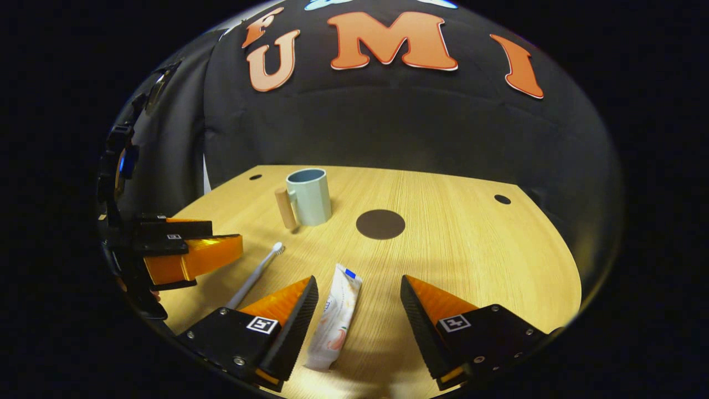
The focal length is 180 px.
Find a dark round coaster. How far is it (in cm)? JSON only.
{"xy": [380, 224], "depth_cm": 32.6}
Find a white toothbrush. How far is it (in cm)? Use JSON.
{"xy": [255, 274], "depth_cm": 21.9}
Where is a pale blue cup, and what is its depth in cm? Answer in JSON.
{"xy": [309, 196], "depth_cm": 30.2}
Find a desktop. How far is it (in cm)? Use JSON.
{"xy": [471, 260], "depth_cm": 22.1}
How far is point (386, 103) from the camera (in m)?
0.416
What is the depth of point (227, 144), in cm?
65.1
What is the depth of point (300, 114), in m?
0.522
